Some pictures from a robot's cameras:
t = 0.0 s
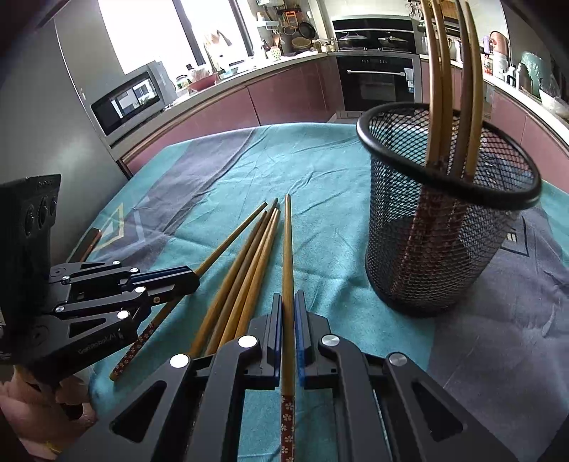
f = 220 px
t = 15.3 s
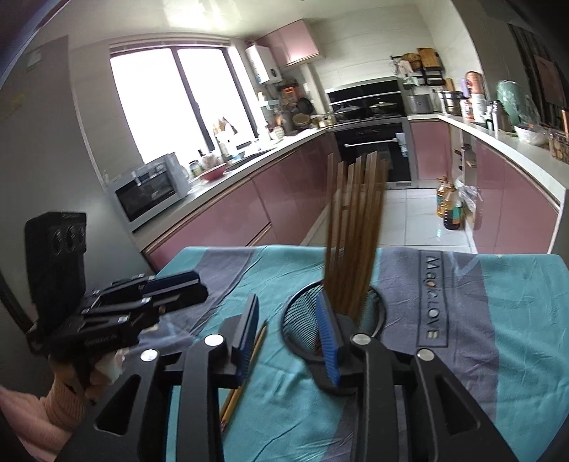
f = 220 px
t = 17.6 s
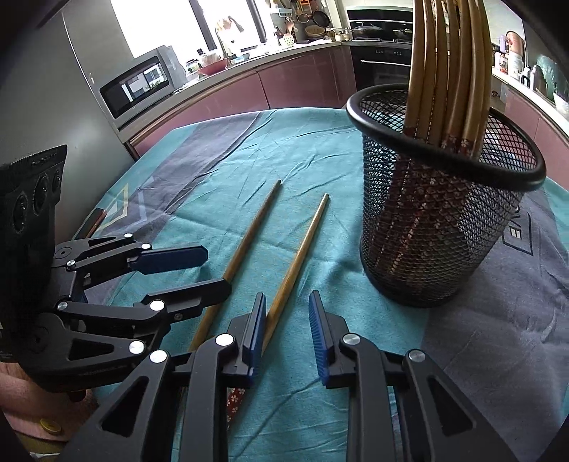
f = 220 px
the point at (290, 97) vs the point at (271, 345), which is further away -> the point at (290, 97)
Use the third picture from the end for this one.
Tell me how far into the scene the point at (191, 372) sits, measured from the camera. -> 2.4 inches
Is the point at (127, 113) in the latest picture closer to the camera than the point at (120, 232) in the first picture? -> no
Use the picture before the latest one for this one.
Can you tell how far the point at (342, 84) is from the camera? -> 82.6 inches
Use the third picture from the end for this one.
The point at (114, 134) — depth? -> 22.7 inches
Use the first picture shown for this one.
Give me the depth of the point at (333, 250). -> 6.2 inches
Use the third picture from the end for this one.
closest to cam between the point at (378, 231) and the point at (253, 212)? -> the point at (378, 231)
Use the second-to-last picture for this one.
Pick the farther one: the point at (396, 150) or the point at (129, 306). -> the point at (396, 150)
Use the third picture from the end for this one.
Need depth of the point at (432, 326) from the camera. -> 4.1 inches
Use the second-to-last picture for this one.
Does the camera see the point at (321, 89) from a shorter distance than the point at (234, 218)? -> no
